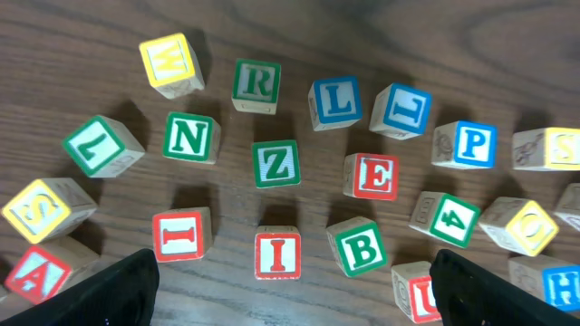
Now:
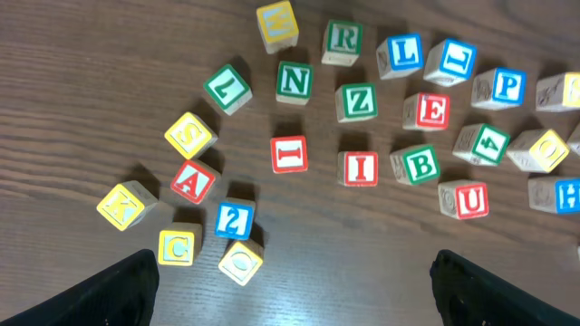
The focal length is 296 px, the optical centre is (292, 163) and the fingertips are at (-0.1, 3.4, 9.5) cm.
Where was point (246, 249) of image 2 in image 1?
out of view
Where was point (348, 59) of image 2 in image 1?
[266, 107]
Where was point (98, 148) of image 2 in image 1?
out of view
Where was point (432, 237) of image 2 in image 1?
out of view
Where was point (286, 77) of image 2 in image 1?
[177, 133]
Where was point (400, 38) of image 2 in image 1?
[331, 82]
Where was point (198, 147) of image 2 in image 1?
[51, 226]
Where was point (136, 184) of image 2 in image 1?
out of view
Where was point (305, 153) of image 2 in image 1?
[203, 233]
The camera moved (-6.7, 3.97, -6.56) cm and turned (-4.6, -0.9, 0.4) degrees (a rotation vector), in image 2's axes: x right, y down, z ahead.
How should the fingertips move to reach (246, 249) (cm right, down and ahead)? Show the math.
Same point in image 1: out of view, so can't triangulate
Depth by eye ~ 25.7 cm
Right of the camera = (x - centre x) * depth / focal length = (246 - 292) * 25.7 / 296 = -4.0 cm
Down from the camera = (y - centre y) * depth / focal length = (249 - 163) * 25.7 / 296 = 7.5 cm
From the fingertips = (right, down, depth) - fingertips = (-4.0, 7.5, 25.7) - (-0.1, 3.4, 9.5) = (-3.9, 4.1, 16.2) cm
If I closed now, would that point be between the fingertips? no
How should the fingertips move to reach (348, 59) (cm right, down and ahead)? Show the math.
Same point in image 1: (266, 107)
Lens distortion: small
With the camera's turn undone = (266, 107) rotated by (4.6, 0.9, -0.4) degrees = (270, 82)
Parallax in x = 270 - 348 = -78 px
Pixels from centre = 270 - 292 = -22 px
Depth = (focal length * move right - pixels from centre * move ahead) / parallax = (296 * (-6.7) - (-22) * (-6.56)) / (-78) = (-1983.2 - 144.32) / (-78) = -2127.52 / (-78) = 27.3 cm
Right of the camera = (x - centre x) * depth / focal length = (348 - 292) * 27.3 / 296 = 5.2 cm
Down from the camera = (y - centre y) * depth / focal length = (59 - 163) * 27.3 / 296 = -9.6 cm
From the fingertips = (right, down, depth) - fingertips = (5.2, -9.6, 27.3) - (-0.1, 3.4, 9.5) = (5.3, -13.0, 17.8) cm
If I closed now, would that point be between the fingertips? no
